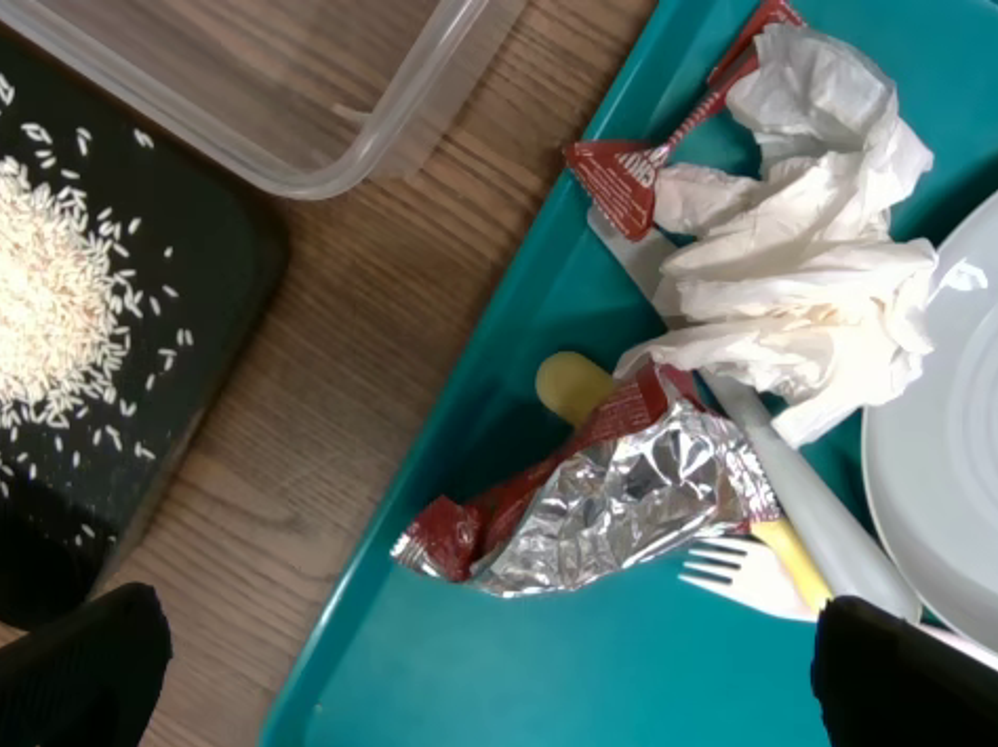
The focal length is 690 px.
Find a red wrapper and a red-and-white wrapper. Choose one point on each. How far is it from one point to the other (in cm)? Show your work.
Red wrapper: pixel (613, 165), depth ≈ 20.7 cm
Red-and-white wrapper: pixel (651, 476), depth ≈ 18.5 cm
Difference in the image plane ≈ 9.2 cm
Depth difference = 20.7 - 18.5 = 2.2 cm
Distance = sqrt(difference in the image plane^2 + depth difference^2) = sqrt(9.2^2 + 2.2^2) = 9.5 cm
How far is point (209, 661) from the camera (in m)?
0.295
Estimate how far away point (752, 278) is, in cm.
18.4
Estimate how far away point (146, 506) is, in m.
0.278
